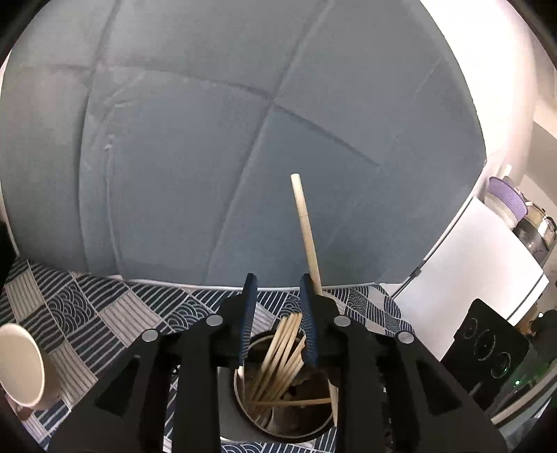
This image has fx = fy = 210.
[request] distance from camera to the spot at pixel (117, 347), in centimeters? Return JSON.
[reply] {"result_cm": 19.8}
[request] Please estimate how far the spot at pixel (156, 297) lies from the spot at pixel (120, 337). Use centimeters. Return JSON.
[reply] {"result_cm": 9.8}
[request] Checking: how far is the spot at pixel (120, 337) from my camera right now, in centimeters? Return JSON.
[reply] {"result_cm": 21.3}
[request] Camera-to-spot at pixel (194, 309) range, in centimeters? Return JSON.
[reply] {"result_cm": 32.2}
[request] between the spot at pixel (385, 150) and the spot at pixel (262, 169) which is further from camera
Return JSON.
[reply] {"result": "spot at pixel (385, 150)"}
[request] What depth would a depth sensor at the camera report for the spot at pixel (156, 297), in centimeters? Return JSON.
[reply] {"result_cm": 30.0}
